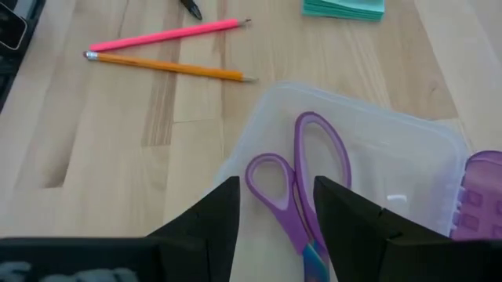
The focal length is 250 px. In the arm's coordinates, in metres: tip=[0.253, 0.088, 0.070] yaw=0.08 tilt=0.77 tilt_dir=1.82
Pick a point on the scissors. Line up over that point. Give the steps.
Scissors: at (303, 233)
Spot straight below the gripper: (284, 210)
Gap right in the picture ≈ 0.012 m
Gap up in the picture ≈ -0.015 m
Picture right, in the arm's axes = (cos(yaw), sin(yaw)) = (cos(0.08), sin(0.08)) = (0.997, 0.080)
Picture up, in the arm's axes = (-sin(yaw), cos(yaw)) = (-0.080, 0.997)
Move = gap right × picture right + gap up × picture up = 0.012 × (0.997, 0.080) + (-0.015) × (-0.080, 0.997) = (0.013, -0.014) m
Goal = tip + move = (0.253, 0.088) + (0.013, -0.014) = (0.266, 0.074) m
Length of the move = √(0.013² + (-0.014)²) = 0.019 m
Lined up before the move (within 0.02 m)? 0.019 < 0.02, so yes
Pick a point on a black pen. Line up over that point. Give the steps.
Black pen: at (196, 12)
Spot straight below the gripper: (284, 210)
Gap right in the picture ≈ -0.086 m
Gap up in the picture ≈ 0.208 m
Picture right, in the arm's axes = (cos(yaw), sin(yaw)) = (cos(0.08), sin(0.08)) = (0.997, 0.080)
Picture up, in the arm's axes = (-sin(yaw), cos(yaw)) = (-0.080, 0.997)
Move = gap right × picture right + gap up × picture up = -0.086 × (0.997, 0.080) + 0.208 × (-0.080, 0.997) = (-0.102, 0.200) m
Goal = tip + move = (0.253, 0.088) + (-0.102, 0.200) = (0.151, 0.288) m
Length of the move = √((-0.102)² + 0.200²) = 0.225 m
Lined up before the move (within 0.02 m)? 0.225 ≥ 0.02, so no
